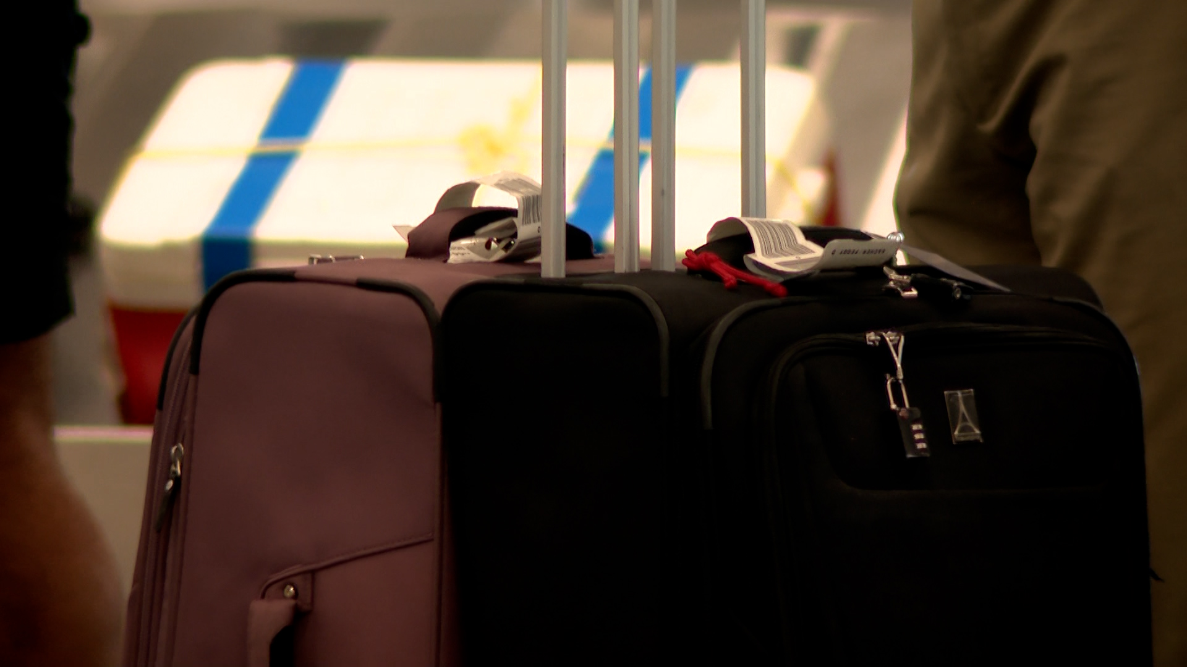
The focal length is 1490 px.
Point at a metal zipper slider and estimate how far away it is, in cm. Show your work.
Pixel: (171, 483)
Endpoints: (158, 532), (180, 443)
Span in pixels = sqrt((180 - 158)^2 + (532 - 443)^2) = 92 px
Physical span ≈ 8.0 cm
Depth = focal length * physical span / span in pixels = 1490 * 8.0 / 92 = 129.6 cm
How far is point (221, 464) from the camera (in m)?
1.26
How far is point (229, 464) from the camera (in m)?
1.25
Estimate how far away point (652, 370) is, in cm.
106.7
